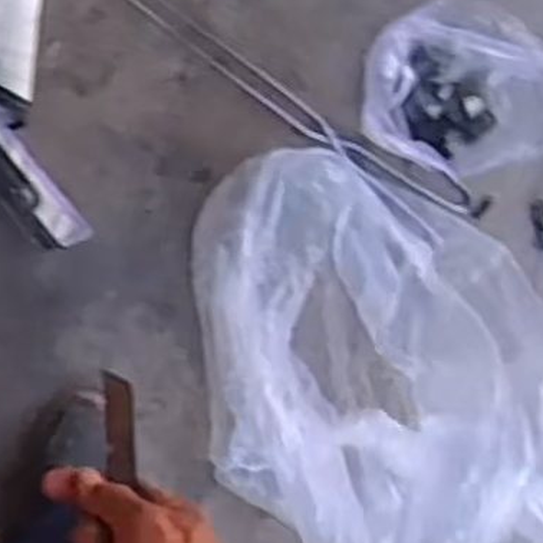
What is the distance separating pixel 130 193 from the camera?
125.6 centimetres

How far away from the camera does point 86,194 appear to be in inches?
49.68

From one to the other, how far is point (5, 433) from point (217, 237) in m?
0.35

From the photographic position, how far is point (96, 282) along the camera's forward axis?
4.165 feet

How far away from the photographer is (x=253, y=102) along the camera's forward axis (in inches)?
51.13

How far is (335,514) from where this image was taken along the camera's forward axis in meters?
1.13

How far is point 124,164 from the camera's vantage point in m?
1.26

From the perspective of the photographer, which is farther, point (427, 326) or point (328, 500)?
point (427, 326)

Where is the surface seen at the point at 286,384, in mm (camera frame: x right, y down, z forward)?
(16, 119, 1149)

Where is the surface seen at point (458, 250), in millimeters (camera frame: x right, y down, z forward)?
(228, -26, 1318)

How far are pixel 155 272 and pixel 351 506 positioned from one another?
0.35 m

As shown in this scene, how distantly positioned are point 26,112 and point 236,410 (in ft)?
1.37

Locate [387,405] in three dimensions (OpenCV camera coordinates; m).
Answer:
(0.139, 0.161, 1.310)

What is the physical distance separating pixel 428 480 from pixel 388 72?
0.46m

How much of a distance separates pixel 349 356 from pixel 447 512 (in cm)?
26.5

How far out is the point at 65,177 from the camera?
125.5 centimetres

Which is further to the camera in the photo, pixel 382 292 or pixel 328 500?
pixel 382 292

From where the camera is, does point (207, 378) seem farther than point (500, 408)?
Yes

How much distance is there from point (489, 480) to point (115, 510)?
24.17 inches

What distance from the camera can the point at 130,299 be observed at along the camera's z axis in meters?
1.27

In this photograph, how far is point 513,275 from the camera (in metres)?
1.30
